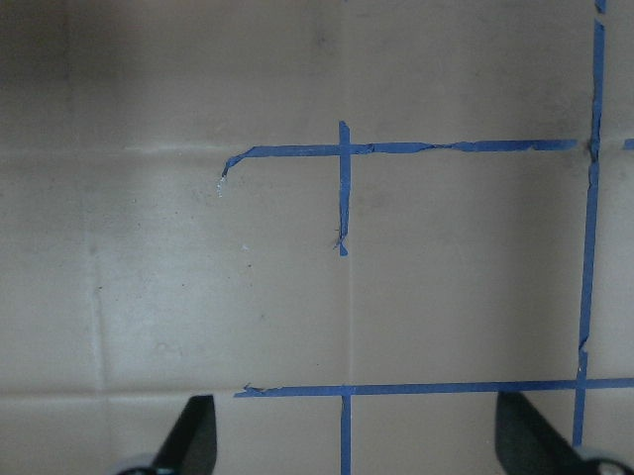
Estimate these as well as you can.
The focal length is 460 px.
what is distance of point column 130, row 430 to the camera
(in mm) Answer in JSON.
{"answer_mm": 476}
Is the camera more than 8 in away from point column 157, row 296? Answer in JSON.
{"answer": true}
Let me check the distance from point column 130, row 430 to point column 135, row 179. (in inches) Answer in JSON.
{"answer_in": 10.2}
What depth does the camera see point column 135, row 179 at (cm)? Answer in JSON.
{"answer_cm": 44.1}
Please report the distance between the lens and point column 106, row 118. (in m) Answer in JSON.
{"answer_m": 0.433}
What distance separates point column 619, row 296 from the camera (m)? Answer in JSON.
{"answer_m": 0.459}
